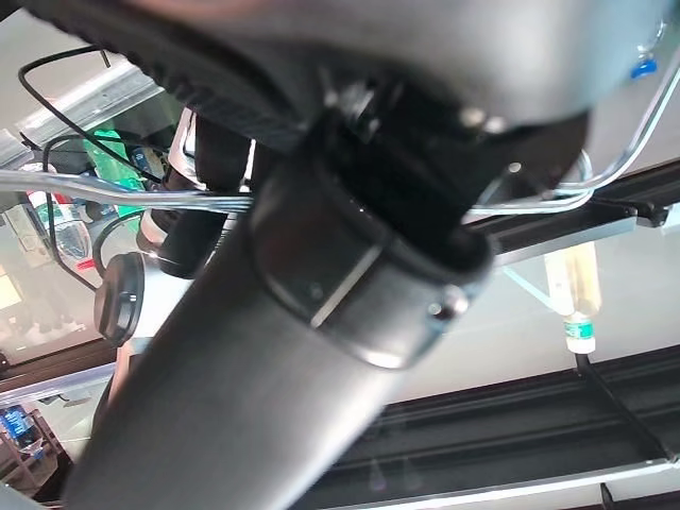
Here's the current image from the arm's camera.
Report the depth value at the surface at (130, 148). About 65.8 centimeters from the camera.
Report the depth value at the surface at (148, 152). About 70.7 centimeters from the camera.
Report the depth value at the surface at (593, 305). About 49.4 centimeters from the camera.
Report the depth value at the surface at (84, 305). About 90.9 centimeters from the camera.
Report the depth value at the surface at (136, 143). About 64.8 centimeters from the camera.
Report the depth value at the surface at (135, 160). About 69.6 centimeters from the camera.
